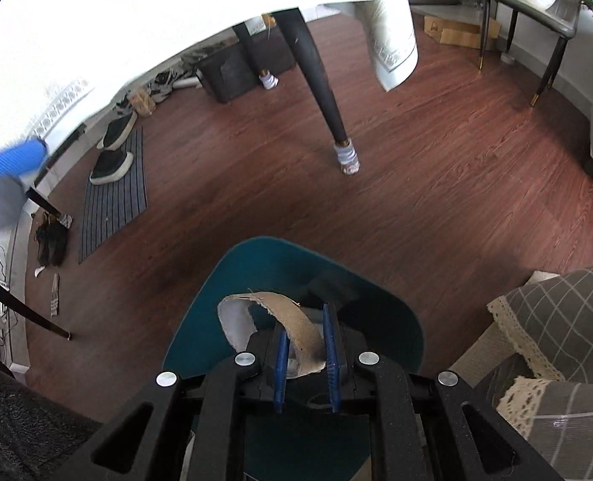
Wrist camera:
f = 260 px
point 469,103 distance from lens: 66.4 cm
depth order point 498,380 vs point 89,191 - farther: point 89,191
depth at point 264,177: 67.5 cm
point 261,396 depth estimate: 6.4 cm
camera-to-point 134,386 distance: 51.0 cm
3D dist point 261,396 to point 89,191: 129.5 cm
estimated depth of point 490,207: 50.8 cm
